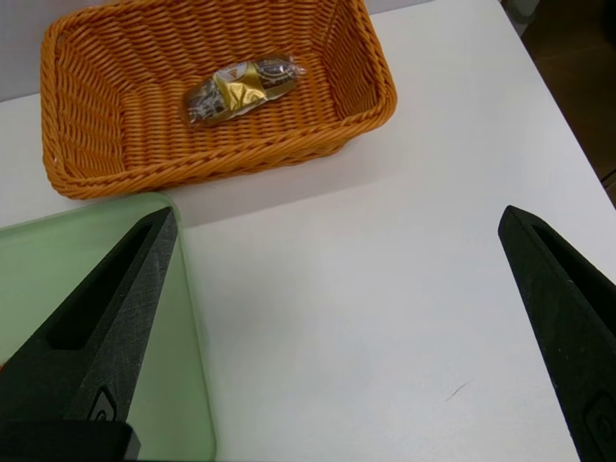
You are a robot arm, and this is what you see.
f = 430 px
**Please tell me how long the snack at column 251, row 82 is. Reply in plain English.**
Approximately 4.8 inches.

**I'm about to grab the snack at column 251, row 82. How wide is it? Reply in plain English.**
That'd be about 1.8 inches.

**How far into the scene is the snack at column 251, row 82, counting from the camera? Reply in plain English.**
Somewhere near 16.8 inches.

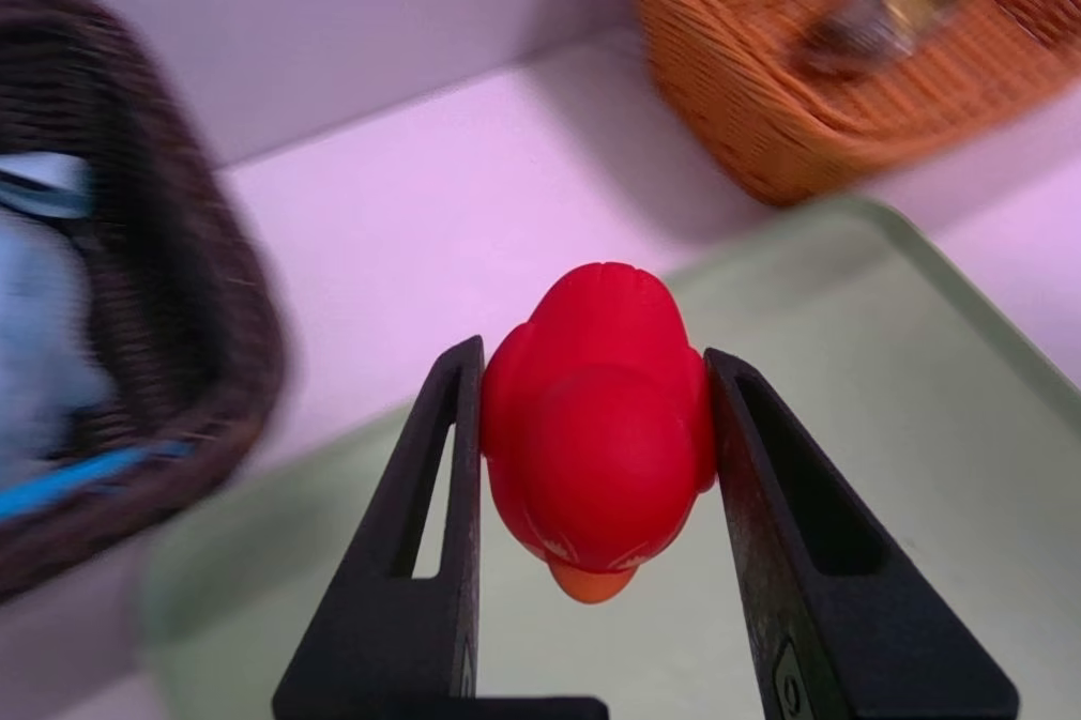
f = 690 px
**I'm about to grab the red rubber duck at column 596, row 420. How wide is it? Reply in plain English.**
That'd be about 1.5 inches.

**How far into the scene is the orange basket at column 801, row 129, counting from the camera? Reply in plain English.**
Somewhere near 10.9 inches.

